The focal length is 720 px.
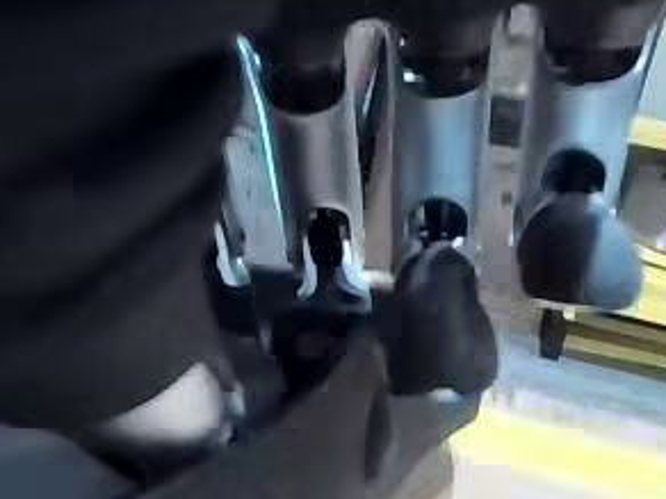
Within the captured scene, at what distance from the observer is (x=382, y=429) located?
106 millimetres

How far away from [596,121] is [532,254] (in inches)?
0.86

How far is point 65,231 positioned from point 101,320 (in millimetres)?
10

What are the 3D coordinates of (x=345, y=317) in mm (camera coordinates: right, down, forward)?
(2, 11, 114)

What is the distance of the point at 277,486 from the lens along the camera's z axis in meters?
0.088

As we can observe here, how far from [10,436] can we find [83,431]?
0.226 feet

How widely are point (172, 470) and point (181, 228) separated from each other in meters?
0.028

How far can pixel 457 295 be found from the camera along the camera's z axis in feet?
0.388

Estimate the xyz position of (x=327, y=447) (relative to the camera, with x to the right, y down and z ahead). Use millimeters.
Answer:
(-1, 27, 95)

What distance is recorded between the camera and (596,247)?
0.376ft

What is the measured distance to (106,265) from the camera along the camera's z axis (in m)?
0.061

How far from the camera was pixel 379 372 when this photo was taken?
0.107 meters

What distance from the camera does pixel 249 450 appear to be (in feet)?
0.273

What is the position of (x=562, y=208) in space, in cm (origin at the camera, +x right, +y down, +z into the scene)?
(3.6, -0.6, 11.7)

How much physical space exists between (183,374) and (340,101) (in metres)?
0.062

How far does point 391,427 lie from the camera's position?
0.109 meters

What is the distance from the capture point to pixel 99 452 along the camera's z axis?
7.7 cm
